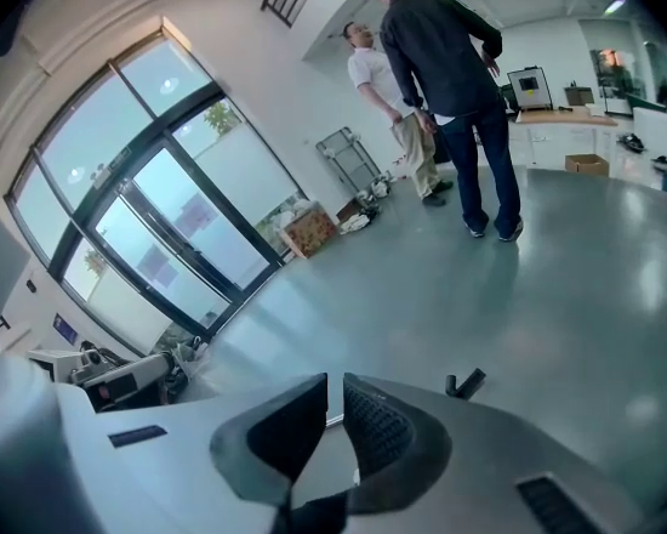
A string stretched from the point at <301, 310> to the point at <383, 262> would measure 0.83 m.
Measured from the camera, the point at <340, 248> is 2.10 m away.
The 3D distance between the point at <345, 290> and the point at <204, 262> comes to 1.98 m.
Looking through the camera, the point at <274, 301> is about 2.03 m away.
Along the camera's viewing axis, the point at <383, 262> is 1.45 m out.
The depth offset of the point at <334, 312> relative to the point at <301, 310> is -0.27 m.
